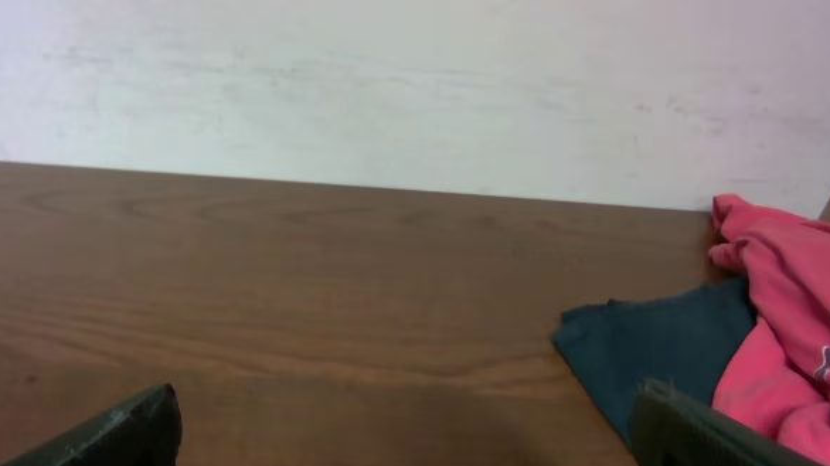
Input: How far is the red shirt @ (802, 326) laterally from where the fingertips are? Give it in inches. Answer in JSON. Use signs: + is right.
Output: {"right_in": 11.3}
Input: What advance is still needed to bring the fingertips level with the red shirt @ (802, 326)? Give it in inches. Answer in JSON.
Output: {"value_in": 8.1}
